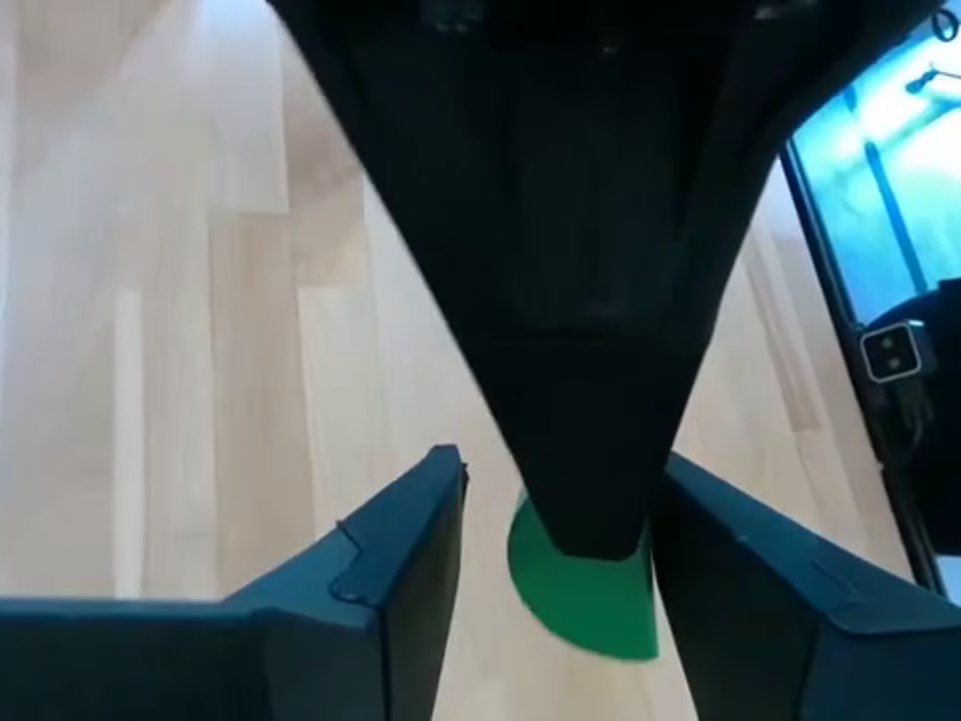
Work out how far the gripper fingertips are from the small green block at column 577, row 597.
19 mm

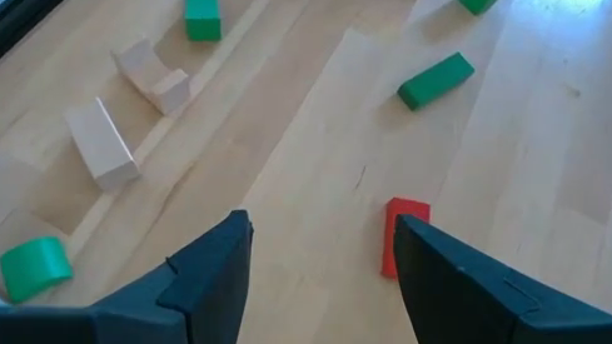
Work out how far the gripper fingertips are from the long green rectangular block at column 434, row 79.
311 mm

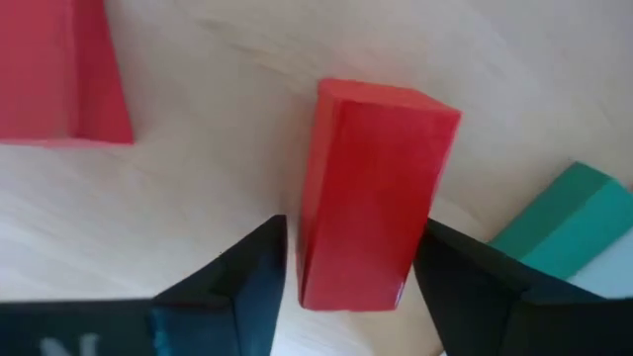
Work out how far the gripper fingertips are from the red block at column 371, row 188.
35 mm

